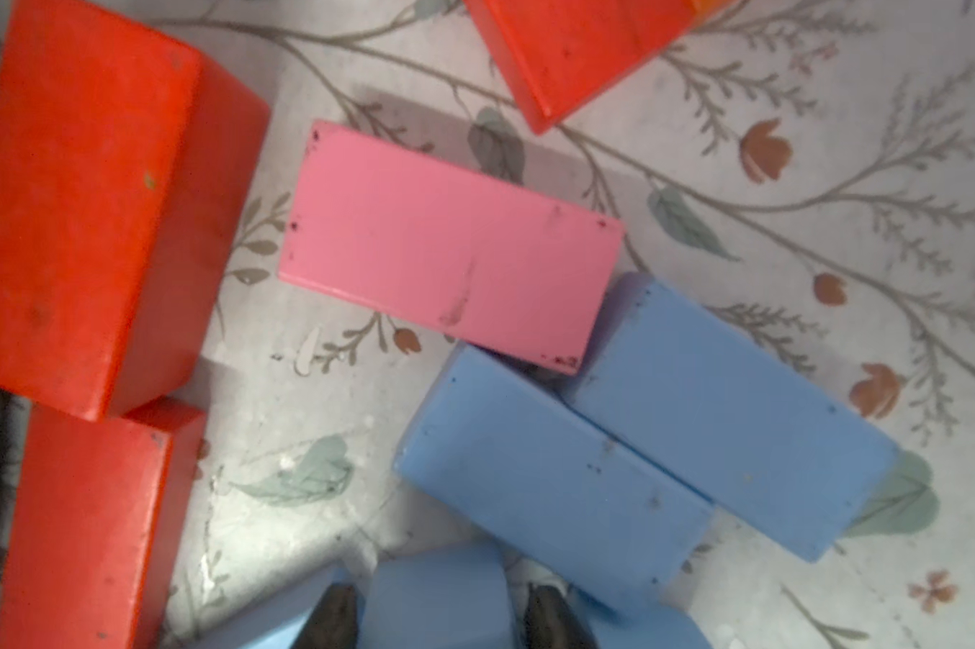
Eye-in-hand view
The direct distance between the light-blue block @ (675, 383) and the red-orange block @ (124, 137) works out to 10.4 cm.
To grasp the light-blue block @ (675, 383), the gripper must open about 2.8 cm.
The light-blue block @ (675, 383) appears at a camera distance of 9.4 cm.
